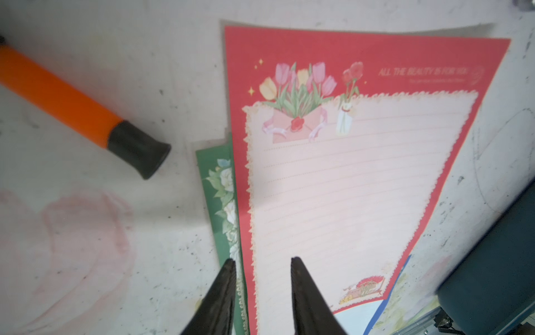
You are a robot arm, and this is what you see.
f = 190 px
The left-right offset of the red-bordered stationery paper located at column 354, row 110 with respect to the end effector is 2.0 inches to the right.
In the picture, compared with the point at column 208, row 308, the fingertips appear higher.
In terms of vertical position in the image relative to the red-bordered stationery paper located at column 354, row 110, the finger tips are further down.
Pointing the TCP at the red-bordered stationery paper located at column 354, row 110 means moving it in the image up.
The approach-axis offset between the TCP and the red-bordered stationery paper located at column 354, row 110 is 1.7 inches.
